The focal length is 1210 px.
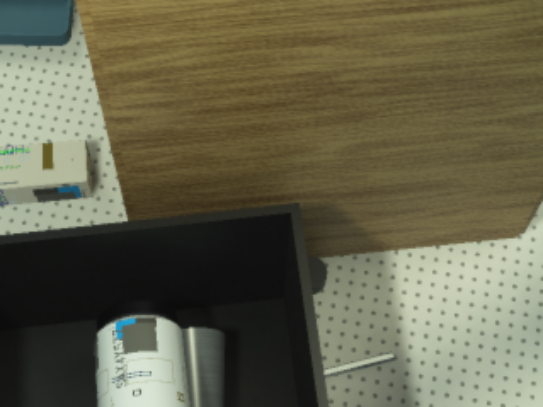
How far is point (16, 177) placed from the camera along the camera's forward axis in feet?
3.887

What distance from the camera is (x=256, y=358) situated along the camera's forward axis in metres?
1.159

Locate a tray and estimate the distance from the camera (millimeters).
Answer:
[22,14], 1303 millimeters

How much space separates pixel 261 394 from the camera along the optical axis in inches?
45.10

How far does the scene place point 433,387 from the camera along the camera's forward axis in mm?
1154

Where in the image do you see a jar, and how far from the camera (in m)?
(142, 384), 0.996 m

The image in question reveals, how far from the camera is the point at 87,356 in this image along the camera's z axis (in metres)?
1.156

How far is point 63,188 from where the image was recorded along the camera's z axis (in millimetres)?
1194

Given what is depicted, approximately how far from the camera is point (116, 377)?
1005 millimetres

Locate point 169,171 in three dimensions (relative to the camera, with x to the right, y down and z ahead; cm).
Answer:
(-8.3, -2.6, 97.3)

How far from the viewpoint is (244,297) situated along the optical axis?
116.5 cm
